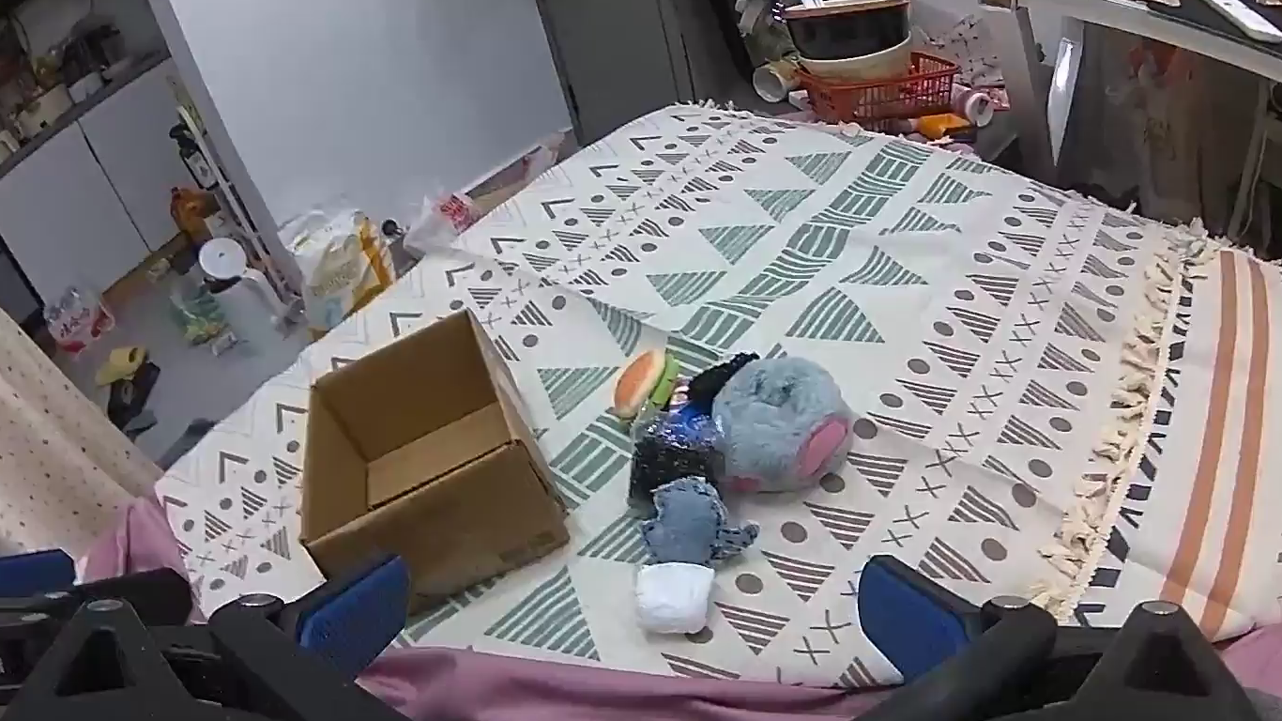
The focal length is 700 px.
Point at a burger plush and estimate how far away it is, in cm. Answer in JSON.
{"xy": [644, 381], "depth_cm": 50.0}
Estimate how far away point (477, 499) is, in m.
0.407
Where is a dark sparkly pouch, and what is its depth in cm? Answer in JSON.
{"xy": [672, 452], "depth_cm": 43.1}
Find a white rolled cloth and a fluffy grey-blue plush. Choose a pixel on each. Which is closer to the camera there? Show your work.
White rolled cloth: pixel (672, 597), depth ~ 38.1 cm
Fluffy grey-blue plush: pixel (775, 423), depth ~ 42.0 cm
Compare the depths: 38.1 < 42.0
Closer: white rolled cloth
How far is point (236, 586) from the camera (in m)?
0.490
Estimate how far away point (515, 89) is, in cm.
176.5
